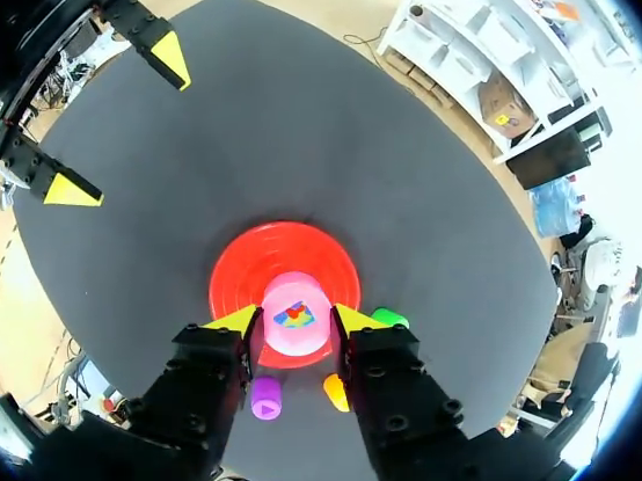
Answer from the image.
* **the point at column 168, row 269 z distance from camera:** 249 millimeters.
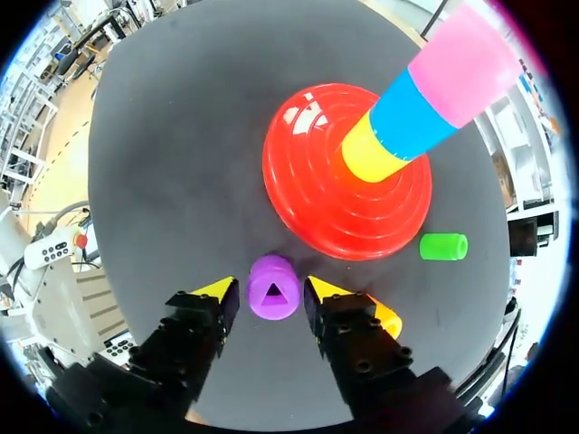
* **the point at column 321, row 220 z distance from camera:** 132 millimeters.
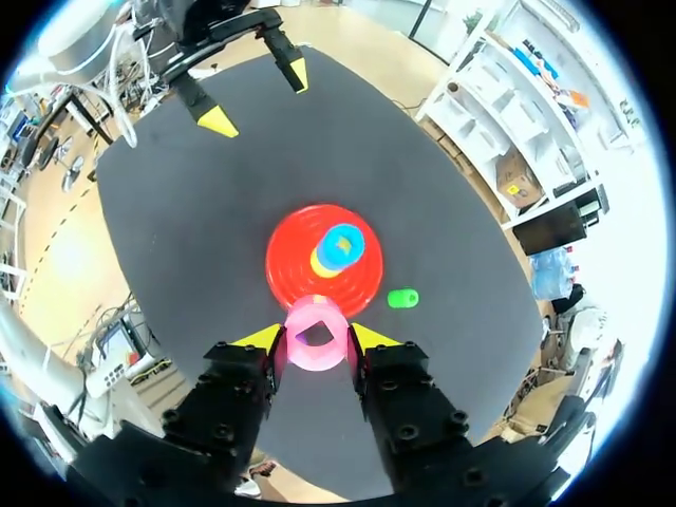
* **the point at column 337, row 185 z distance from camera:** 362 millimeters.
